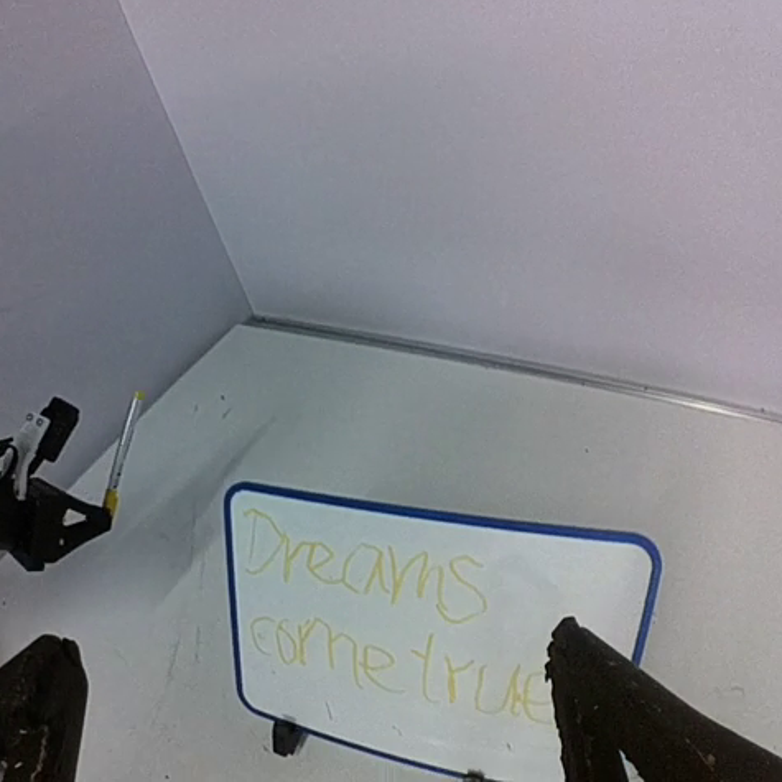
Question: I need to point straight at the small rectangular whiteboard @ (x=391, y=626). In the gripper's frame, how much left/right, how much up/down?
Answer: right 5.3 cm, then down 21.7 cm

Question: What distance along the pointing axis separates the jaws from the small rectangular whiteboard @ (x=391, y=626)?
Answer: 19.0 cm

